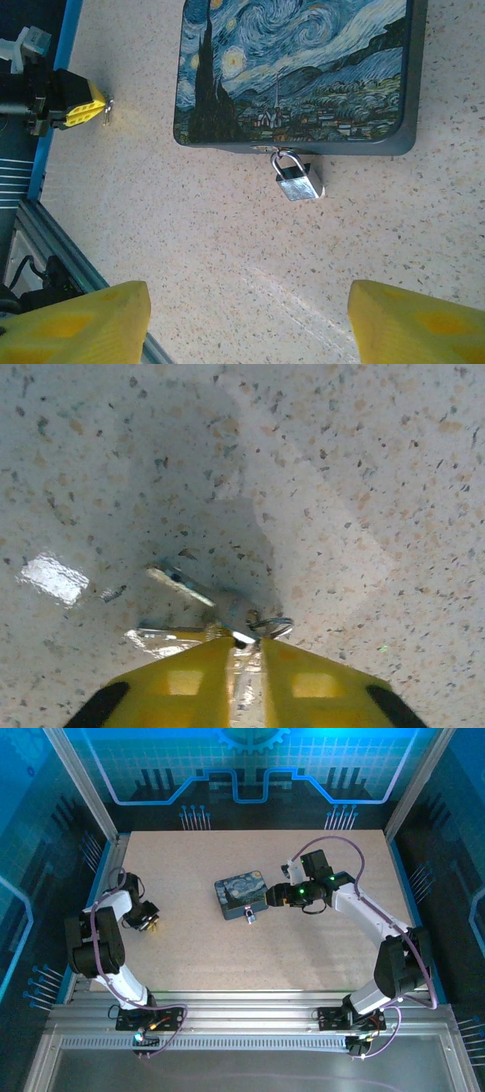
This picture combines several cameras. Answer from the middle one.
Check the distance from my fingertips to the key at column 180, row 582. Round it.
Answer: 3 centimeters away.
